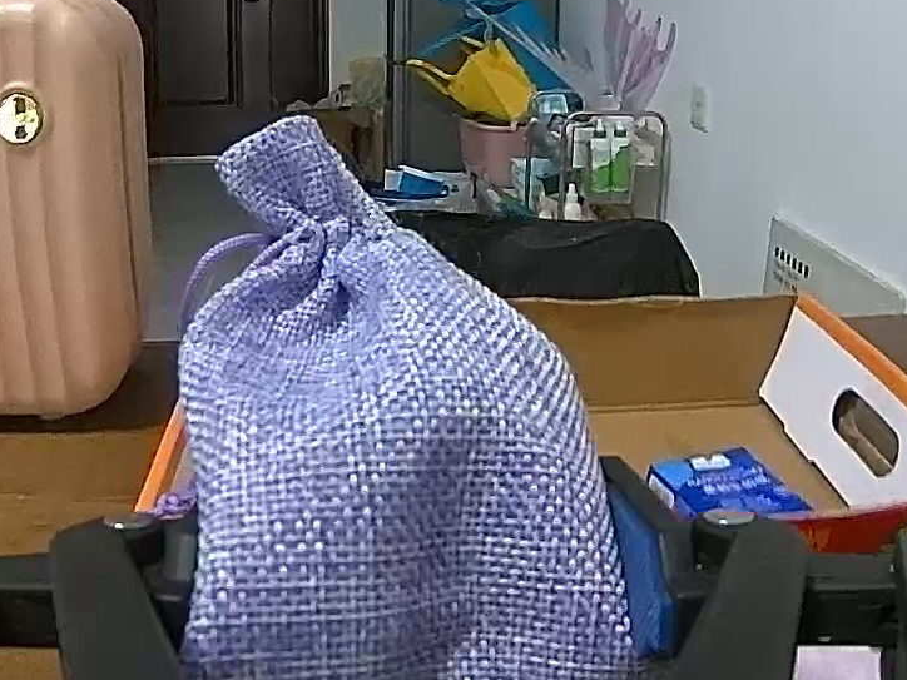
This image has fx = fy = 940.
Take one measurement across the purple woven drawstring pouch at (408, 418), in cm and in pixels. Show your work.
Real size: about 5.2 cm
Edge pixels: (190, 447), (578, 396)
Size in pixels = sqrt((578 - 190)^2 + (447 - 396)^2) = 391 px
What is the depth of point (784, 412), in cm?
49.9
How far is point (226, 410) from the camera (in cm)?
11.8
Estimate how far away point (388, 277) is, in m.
0.13
